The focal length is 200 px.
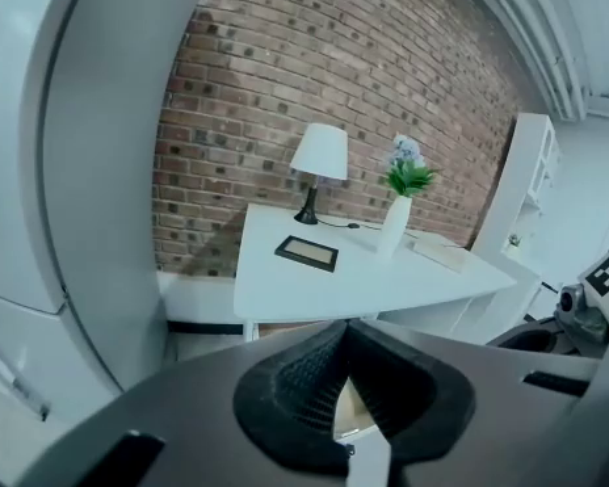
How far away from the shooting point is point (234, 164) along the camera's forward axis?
0.762 metres

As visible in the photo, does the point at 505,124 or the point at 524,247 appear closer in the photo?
the point at 505,124

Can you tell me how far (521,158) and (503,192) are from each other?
33.5cm

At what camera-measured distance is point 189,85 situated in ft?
1.910

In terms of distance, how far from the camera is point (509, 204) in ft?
3.464

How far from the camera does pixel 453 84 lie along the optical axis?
0.756 m

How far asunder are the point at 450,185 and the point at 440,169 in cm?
21.1

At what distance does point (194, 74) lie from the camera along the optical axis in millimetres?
565

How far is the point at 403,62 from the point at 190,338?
1807 mm

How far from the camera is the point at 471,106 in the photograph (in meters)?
0.845

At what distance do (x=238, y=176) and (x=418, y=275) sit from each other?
77.2 centimetres

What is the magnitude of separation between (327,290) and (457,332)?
1.129 meters

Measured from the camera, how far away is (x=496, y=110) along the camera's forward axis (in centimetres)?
89.0

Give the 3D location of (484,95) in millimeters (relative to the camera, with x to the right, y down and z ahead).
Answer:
(1228, -1051, 813)

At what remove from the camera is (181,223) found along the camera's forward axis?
81.5 cm

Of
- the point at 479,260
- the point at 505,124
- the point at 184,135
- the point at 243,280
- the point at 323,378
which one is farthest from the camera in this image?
the point at 505,124

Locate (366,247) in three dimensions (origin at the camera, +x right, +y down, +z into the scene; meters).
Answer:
(0.225, 0.016, 0.695)

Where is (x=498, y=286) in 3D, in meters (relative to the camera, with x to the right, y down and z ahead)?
(0.799, 0.204, 0.592)

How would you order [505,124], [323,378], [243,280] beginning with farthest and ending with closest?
1. [505,124]
2. [243,280]
3. [323,378]

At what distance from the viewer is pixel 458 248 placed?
95.0cm

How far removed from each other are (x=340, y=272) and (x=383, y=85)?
889mm

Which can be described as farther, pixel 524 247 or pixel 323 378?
pixel 524 247
